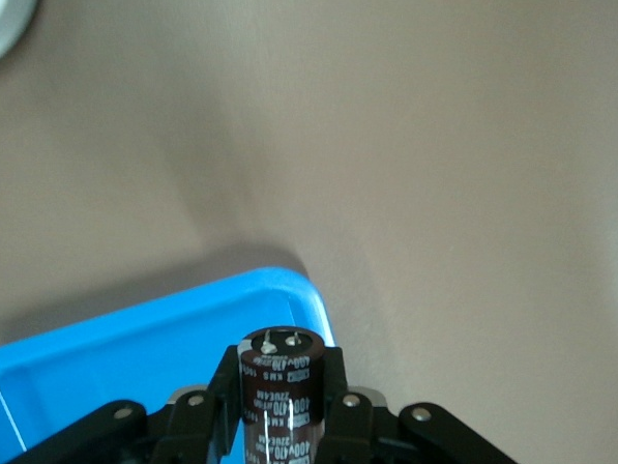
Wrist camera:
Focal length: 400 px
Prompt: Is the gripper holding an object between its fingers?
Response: Yes, it is.

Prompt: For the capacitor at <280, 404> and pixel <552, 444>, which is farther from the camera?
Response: Pixel <552, 444>.

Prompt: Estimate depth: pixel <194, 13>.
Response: 26.1 centimetres.

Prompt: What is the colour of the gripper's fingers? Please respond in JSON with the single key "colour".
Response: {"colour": "black"}

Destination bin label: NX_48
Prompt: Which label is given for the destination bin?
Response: NX_48

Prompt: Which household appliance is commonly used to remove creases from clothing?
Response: An iron.

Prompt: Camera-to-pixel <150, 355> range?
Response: 28.8 centimetres.

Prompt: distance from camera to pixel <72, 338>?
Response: 25.1 centimetres.

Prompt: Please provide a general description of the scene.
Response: A black gripper holds a dark cylindrical capacitor with printed markings and two terminals on its top. Behind it, a bright blue plastic tray rests on a plain beige-grey surface. Part of a pale, rounded object is visible in the upper left corner.

